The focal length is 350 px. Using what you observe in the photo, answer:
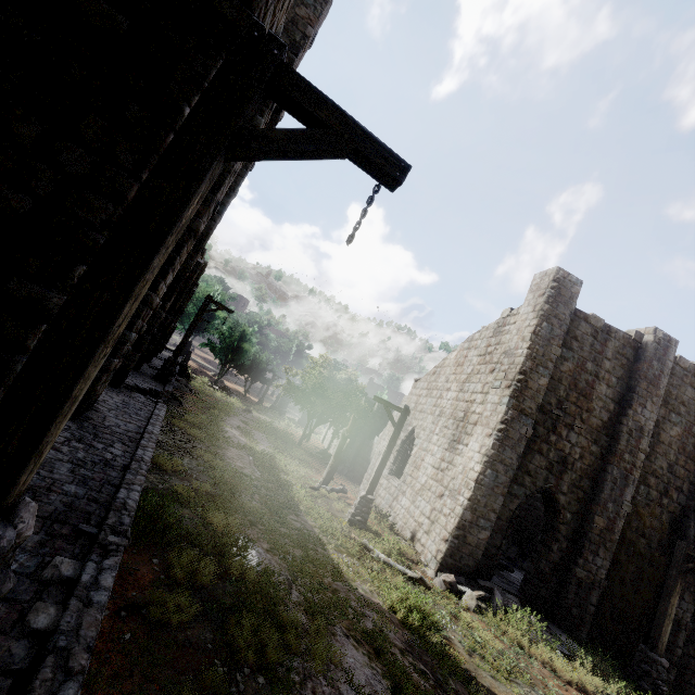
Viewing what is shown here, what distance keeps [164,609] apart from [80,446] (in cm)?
340

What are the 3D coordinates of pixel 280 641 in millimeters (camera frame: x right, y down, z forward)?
(-935, 4111, 4863)

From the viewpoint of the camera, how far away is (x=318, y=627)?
5.59 m

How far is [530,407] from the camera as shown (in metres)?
12.9

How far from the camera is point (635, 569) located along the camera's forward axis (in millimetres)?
13602

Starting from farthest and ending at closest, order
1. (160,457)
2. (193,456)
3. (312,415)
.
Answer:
(312,415) > (193,456) > (160,457)

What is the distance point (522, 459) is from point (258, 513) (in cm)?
980

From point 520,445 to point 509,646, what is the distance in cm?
605

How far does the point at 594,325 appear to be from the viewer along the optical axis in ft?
46.7

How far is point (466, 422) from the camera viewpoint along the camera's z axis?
15.2 metres

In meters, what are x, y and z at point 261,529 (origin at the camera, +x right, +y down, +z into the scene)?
(-2.12, 4.46, 8.52)

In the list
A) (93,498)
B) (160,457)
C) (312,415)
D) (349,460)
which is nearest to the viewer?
(93,498)

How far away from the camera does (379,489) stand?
66.0ft

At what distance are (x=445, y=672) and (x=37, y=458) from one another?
7364 millimetres

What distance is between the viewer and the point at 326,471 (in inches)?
659

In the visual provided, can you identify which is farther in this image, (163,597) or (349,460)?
(349,460)

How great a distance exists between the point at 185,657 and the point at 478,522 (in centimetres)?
1060

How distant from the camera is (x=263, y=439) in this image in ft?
73.3

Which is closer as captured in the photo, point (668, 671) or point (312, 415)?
point (668, 671)

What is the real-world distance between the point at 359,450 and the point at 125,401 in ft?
61.1

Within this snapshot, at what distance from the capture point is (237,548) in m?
6.98

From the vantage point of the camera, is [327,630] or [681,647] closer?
[327,630]

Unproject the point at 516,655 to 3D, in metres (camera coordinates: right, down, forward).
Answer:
(4.10, 7.48, 8.44)
